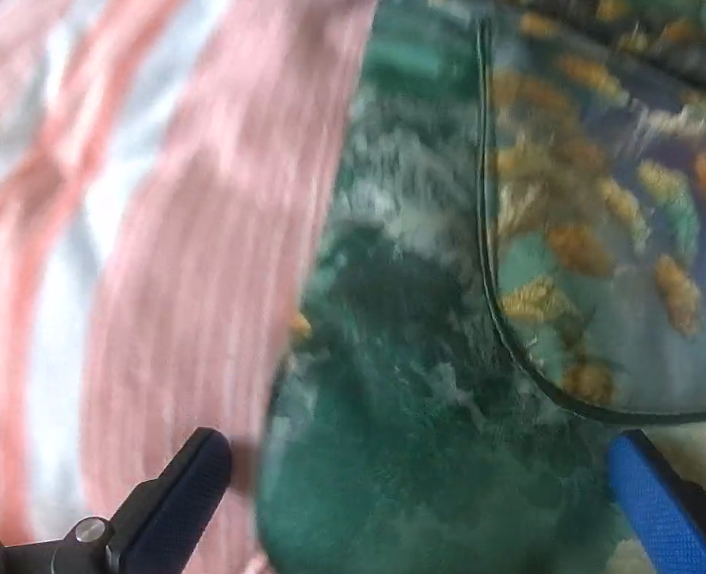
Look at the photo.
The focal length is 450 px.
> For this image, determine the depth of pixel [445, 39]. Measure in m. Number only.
0.161
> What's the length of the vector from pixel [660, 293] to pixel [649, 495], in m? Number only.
0.070
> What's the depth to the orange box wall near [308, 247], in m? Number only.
orange box wall not visible
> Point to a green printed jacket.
[569, 274]
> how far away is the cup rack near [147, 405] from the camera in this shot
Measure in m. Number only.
cup rack not visible
